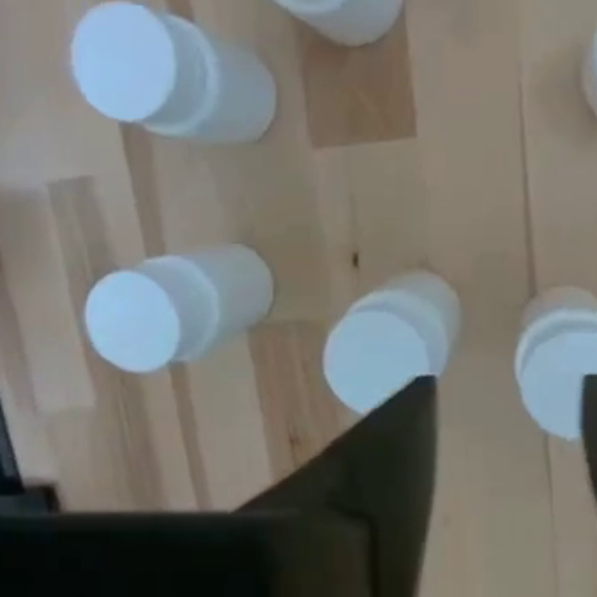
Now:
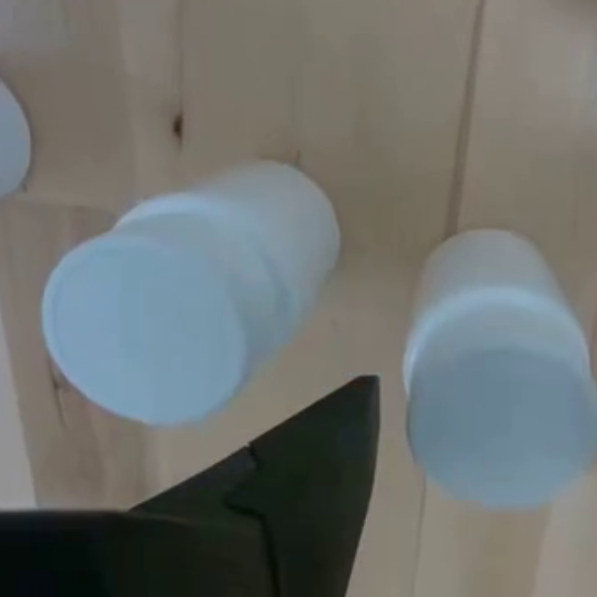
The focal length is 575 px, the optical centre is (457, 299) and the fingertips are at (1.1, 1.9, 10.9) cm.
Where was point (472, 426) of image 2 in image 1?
[559, 385]
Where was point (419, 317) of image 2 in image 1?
[519, 342]
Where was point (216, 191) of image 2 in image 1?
[393, 287]
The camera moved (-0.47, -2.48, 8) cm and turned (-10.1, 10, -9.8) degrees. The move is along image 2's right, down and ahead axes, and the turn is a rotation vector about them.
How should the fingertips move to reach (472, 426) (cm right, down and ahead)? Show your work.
In image 1: (559, 385)
Lens distortion: small
Without the rotation = (559, 385) rotated by (10.1, -10, 9.8) degrees = (450, 290)
Disparity in y = 290 − 426 = -136 px
Pixels from centre = 290 − 299 = -9 px
Depth = (focal length × move down − pixels from centre × move ahead) / disparity = (575 × (-2.48) − (-9) × 8) / (-136) = (-1426 − (-72)) / (-136) = -1354 / (-136) = 10.0 cm
Right of the camera = (x − centre x) × depth / focal length = (472 − 457) × 10.0 / 575 = 0.3 cm
Down from the camera = (y − centre y) × depth / focal length = (426 − 299) × 10.0 / 575 = 2.2 cm
Offset = (right, down, depth) − fingertips = (0.3, 2.2, 10.0) − (1.1, 1.9, 10.9) = (-0.8, 0.3, -0.9) cm
Is that point where the fingertips would close? yes
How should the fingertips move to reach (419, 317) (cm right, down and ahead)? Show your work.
In image 1: (519, 342)
Lens distortion: small
Without the rotation = (519, 342) rotated by (10.1, -10, 9.8) degrees = (419, 242)
Disparity in y = 242 − 317 = -75 px
Pixels from centre = 242 − 299 = -57 px
Depth = (focal length × move down − pixels from centre × move ahead) / disparity = (575 × (-2.48) − (-57) × 8) / (-75) = (-1426 − (-456)) / (-75) = -970 / (-75) = 12.9 cm
Right of the camera = (x − centre x) × depth / focal length = (419 − 457) × 12.9 / 575 = -0.9 cm
Down from the camera = (y − centre y) × depth / focal length = (317 − 299) × 12.9 / 575 = 0.4 cm
Offset = (right, down, depth) − fingertips = (-0.9, 0.4, 12.9) − (1.1, 1.9, 10.9) = (-2.0, -1.5, 2.0) cm
Is that point where the fingertips would close? no
